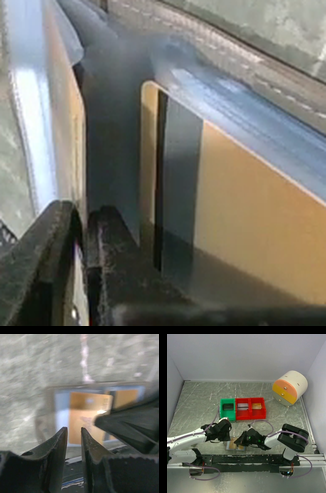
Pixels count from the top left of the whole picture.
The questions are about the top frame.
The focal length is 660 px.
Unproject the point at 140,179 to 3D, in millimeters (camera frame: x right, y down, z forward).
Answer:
(-5, 3, 142)

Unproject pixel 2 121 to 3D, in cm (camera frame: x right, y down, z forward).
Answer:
(-5.8, -1.5, 23.4)

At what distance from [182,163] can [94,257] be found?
29 mm

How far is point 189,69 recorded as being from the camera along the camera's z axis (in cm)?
12.0

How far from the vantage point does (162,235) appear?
145mm

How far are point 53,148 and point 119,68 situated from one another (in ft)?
0.149

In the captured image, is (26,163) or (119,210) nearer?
(119,210)

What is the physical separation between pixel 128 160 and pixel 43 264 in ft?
0.135

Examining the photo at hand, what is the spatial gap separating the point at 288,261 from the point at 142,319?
8.3 centimetres

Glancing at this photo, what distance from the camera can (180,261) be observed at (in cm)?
14.2

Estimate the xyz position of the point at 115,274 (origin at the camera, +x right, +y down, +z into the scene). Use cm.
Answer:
(-0.7, 1.7, 10.0)

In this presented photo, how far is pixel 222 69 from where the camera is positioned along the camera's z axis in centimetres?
11.4

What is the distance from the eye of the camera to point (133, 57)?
13.0 centimetres

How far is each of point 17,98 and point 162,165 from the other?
70 millimetres

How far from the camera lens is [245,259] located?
0.405 ft

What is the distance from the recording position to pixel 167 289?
9.6 cm

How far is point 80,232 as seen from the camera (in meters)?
0.142

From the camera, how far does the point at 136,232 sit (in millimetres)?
148

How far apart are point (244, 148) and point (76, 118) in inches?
1.61
